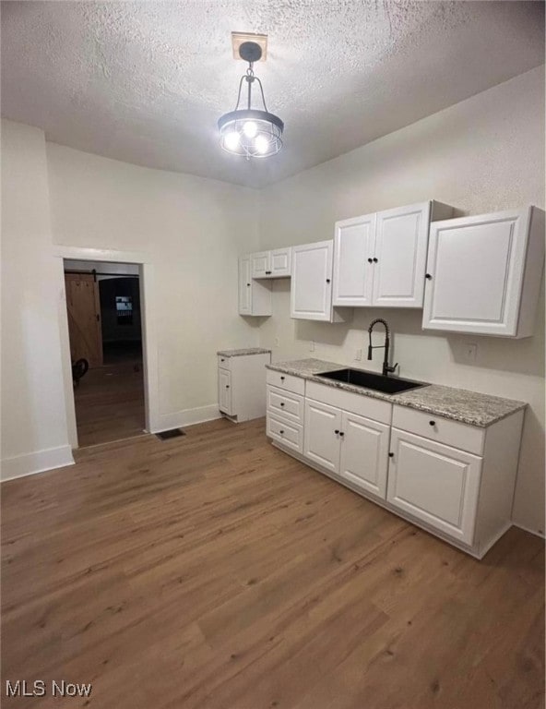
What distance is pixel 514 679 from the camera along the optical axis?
55.6 inches

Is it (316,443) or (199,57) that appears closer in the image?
(199,57)

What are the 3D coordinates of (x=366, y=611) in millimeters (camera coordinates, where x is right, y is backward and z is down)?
(468, -1712, 1285)

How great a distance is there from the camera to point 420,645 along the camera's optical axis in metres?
1.54

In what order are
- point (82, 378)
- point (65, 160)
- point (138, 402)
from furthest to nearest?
point (82, 378)
point (138, 402)
point (65, 160)

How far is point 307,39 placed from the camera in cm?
188

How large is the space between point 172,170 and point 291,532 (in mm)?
3751

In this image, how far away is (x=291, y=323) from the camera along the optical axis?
4.20m

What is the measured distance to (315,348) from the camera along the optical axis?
152 inches

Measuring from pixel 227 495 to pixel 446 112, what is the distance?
3.36 m

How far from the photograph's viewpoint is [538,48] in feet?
6.39

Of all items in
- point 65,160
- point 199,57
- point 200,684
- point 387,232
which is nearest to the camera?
point 200,684

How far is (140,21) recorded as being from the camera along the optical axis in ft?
5.77

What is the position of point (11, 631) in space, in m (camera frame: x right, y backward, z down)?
(-1.22, -1.59, 1.29)

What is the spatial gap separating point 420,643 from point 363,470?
3.71ft

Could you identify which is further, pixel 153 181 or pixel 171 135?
pixel 153 181

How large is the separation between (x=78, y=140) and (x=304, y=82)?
2131mm

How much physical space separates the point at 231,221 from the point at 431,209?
104 inches

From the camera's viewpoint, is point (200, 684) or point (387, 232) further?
point (387, 232)

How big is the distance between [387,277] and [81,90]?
8.29 feet

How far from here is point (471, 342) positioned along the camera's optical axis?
2494 mm

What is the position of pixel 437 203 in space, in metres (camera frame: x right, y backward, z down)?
(1.16, -2.42, -1.07)

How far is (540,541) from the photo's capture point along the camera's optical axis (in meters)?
2.21
